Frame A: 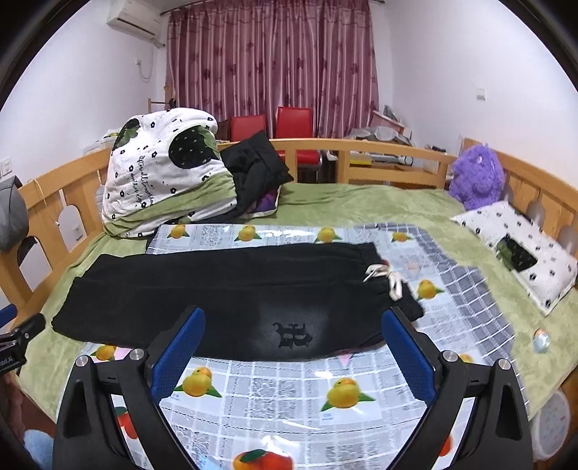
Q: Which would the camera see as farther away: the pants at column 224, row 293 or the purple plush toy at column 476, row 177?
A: purple plush toy
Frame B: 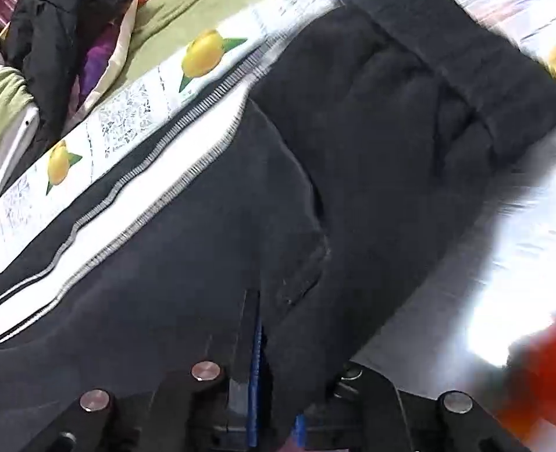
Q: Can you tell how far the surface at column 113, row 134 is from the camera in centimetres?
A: 37.0
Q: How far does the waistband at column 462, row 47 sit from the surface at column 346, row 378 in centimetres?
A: 15.2
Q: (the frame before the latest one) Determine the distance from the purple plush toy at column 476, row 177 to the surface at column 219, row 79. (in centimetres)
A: 247.6
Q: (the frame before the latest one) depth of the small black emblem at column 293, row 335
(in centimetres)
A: 38.5
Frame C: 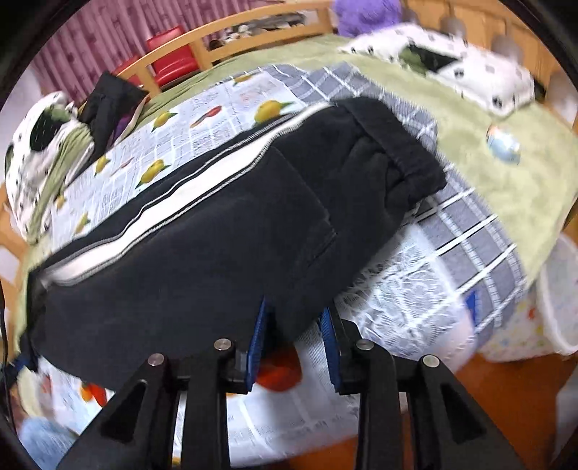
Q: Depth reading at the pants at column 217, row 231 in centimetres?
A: 19.5
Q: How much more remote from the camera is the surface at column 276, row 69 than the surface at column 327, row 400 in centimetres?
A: 33.6
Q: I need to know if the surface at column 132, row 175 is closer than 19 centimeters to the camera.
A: nope
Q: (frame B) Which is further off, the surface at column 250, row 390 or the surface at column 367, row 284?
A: surface at column 367, row 284
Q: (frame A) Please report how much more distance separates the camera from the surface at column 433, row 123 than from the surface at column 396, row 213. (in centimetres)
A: 49.6
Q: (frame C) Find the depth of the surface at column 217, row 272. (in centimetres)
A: 17.9
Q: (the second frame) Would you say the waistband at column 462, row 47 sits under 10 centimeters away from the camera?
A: nope
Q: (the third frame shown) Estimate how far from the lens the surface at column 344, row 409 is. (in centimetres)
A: 12.1
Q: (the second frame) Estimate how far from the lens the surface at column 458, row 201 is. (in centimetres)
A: 12.7
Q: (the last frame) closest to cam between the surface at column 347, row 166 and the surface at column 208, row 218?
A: surface at column 347, row 166
